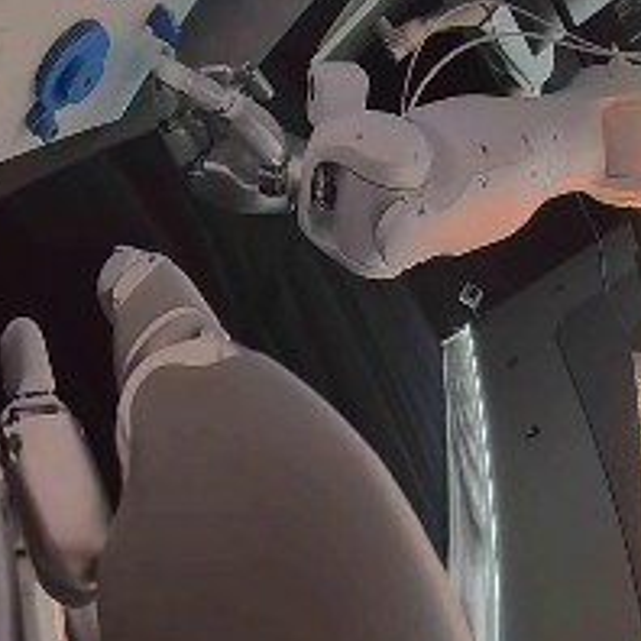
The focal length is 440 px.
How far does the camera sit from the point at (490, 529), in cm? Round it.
Approx. 183 cm.

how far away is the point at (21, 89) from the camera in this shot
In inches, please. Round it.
Approx. 9 in.

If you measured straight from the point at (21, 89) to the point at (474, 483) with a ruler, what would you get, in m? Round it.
Approx. 2.19 m.

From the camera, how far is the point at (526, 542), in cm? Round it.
Approx. 168 cm.

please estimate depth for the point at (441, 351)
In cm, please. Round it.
Approx. 310 cm.

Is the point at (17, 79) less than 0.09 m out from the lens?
No.

